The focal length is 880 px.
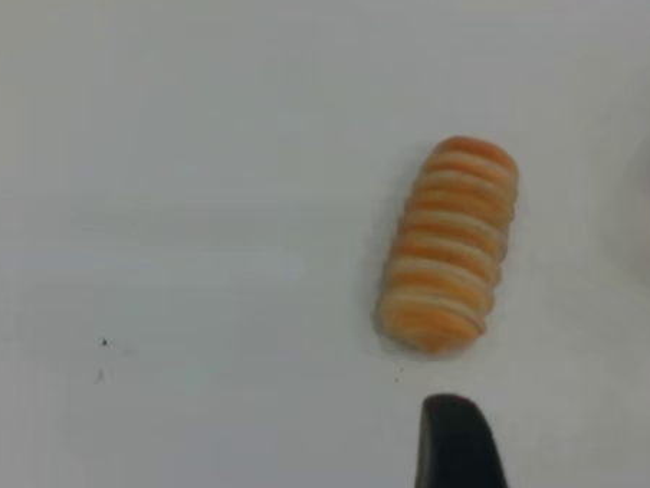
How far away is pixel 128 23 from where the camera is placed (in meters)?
0.636

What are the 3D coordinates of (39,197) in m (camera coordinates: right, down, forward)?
(-0.179, -0.029, 0.548)

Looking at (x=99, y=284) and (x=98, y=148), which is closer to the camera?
(x=99, y=284)

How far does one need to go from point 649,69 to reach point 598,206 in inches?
5.38

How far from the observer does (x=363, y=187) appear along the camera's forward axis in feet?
1.888

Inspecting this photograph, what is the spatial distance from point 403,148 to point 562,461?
0.226 meters

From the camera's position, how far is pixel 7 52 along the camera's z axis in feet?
2.003

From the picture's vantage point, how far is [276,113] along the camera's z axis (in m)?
0.603

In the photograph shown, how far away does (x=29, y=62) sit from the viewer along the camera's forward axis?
60.7cm

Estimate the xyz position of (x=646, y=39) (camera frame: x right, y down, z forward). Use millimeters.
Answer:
(238, -152, 674)

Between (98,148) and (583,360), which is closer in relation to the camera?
(583,360)

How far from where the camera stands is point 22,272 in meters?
0.518

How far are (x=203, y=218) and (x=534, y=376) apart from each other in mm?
221

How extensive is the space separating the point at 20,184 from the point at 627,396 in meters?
0.387

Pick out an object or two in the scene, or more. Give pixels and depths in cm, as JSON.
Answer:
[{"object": "bread", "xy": [447, 244], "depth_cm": 51.1}]

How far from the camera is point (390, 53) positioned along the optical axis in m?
0.643

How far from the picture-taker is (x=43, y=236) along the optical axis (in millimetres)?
532

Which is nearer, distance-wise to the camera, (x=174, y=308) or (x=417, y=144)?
(x=174, y=308)
